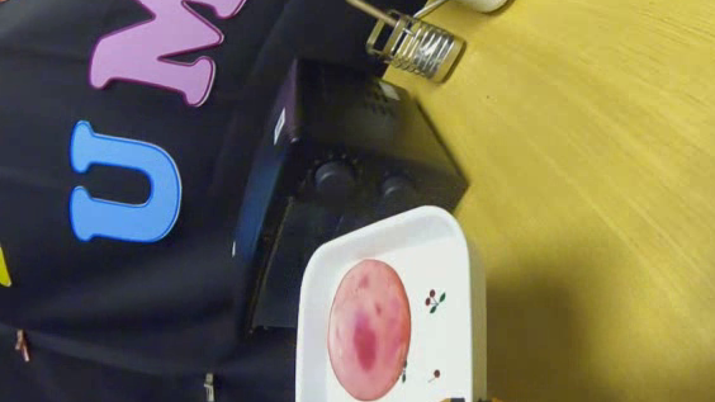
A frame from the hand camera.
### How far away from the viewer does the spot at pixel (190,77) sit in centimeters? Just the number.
80.8

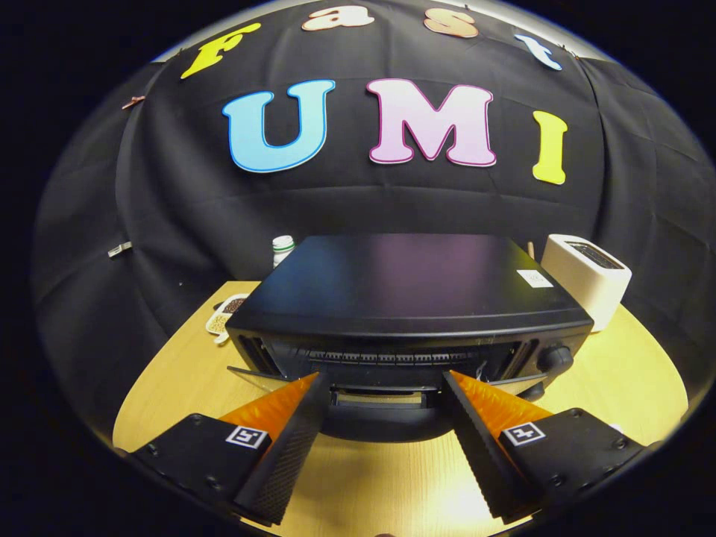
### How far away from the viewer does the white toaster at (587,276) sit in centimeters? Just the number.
29.4

